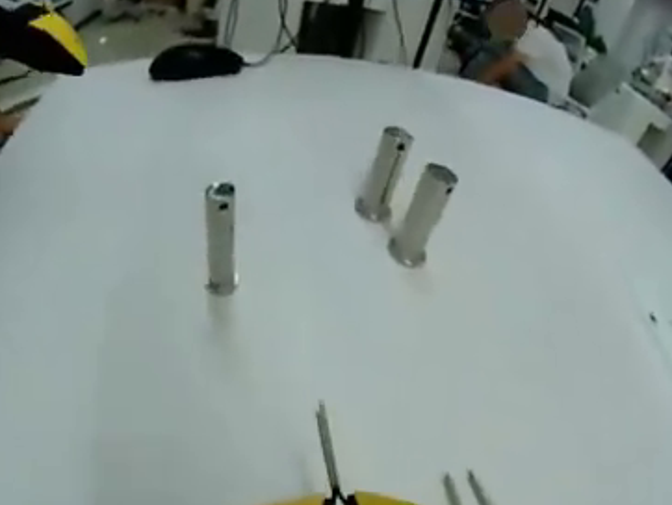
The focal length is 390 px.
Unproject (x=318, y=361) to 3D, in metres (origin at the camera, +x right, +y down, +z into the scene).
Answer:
(-0.009, 0.053, 0.188)

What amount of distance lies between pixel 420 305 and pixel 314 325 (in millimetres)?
67

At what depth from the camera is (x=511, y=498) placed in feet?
0.50

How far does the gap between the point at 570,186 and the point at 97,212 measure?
0.48 meters

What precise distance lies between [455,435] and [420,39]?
195.8cm

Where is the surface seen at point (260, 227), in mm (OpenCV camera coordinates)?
(-47, -17, 247)

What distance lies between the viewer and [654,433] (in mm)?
192

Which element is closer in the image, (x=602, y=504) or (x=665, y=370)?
(x=602, y=504)

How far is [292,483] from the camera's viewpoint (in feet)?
0.47

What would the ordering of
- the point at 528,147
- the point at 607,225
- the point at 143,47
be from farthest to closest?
the point at 143,47 > the point at 528,147 > the point at 607,225

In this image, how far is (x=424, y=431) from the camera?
171mm

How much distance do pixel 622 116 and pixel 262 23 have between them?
108.14 inches

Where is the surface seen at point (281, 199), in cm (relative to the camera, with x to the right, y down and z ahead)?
(-3.8, -3.7, 27.1)

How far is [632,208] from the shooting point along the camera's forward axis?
1.470ft

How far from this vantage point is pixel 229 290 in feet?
0.67

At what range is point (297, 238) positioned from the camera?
24.6cm

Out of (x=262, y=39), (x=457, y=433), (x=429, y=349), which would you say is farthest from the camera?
(x=262, y=39)

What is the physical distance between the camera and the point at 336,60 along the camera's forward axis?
0.53 m

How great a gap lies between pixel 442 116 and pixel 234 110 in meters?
0.24

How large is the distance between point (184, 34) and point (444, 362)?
3732mm

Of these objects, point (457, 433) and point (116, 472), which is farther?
point (457, 433)

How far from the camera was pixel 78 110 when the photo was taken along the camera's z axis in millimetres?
332

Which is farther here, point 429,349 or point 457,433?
point 429,349
